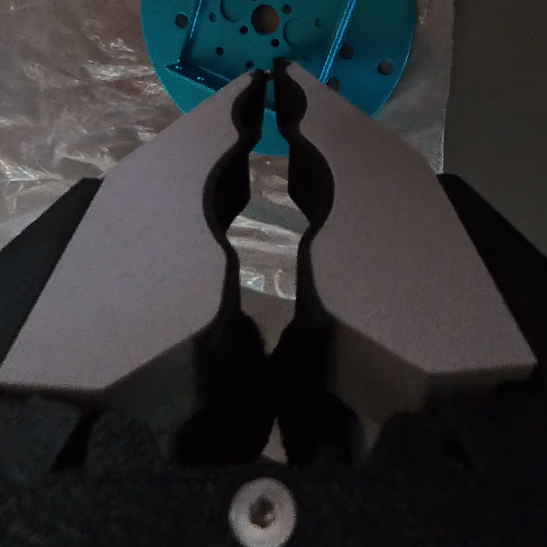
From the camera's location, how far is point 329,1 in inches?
5.28

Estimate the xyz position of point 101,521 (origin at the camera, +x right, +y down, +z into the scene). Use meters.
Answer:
(-0.015, 0.020, 0.057)

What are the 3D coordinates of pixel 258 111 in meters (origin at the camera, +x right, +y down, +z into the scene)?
(-0.003, -0.037, 0.118)

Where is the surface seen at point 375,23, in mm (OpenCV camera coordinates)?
(27, -66, 135)

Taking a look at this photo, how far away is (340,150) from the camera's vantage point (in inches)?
3.91

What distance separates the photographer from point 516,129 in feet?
0.46

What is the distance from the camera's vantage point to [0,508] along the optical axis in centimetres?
5.8

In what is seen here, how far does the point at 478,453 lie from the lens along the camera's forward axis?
6.5cm

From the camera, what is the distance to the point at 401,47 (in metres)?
0.14

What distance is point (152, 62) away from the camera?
0.552ft

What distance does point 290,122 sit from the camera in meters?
0.12

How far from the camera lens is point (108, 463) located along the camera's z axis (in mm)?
64
